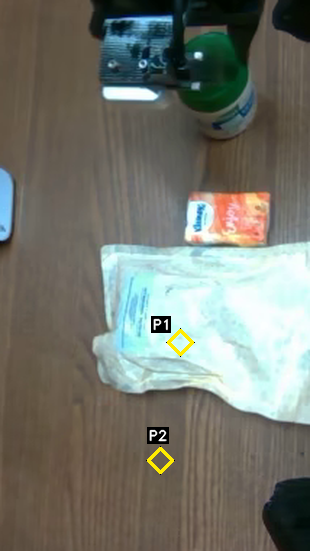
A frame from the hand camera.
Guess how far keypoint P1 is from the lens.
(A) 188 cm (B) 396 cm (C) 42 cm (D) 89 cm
C
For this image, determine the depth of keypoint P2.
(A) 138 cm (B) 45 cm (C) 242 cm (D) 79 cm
B
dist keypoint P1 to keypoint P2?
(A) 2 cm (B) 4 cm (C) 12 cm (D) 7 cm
C
